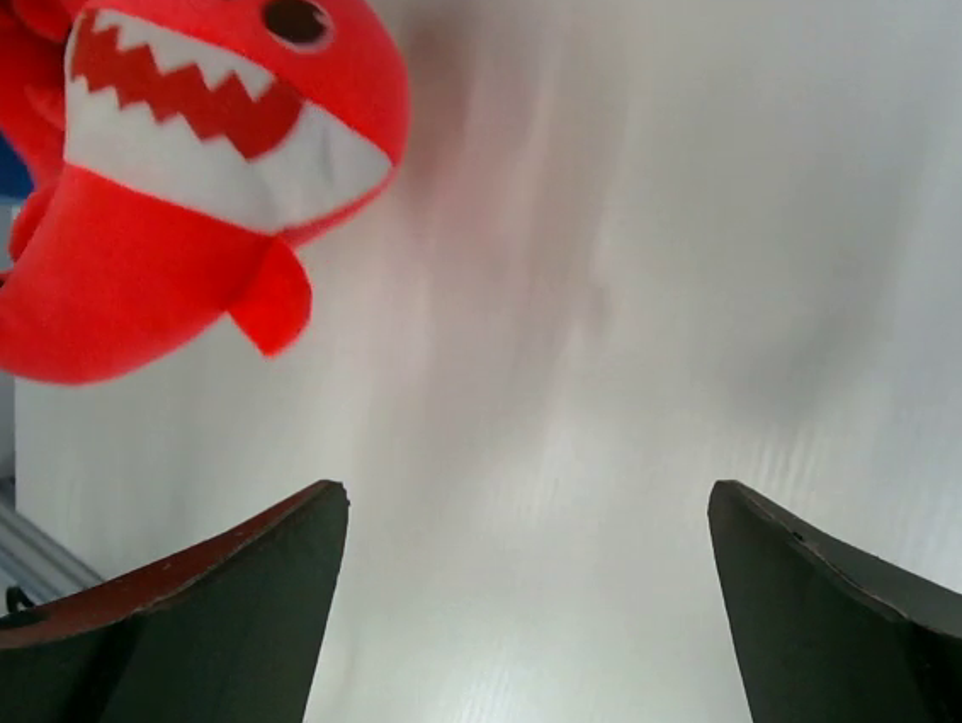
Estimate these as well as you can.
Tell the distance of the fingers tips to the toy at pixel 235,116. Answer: The gap from the gripper tips to the toy at pixel 235,116 is around 15.3 centimetres.
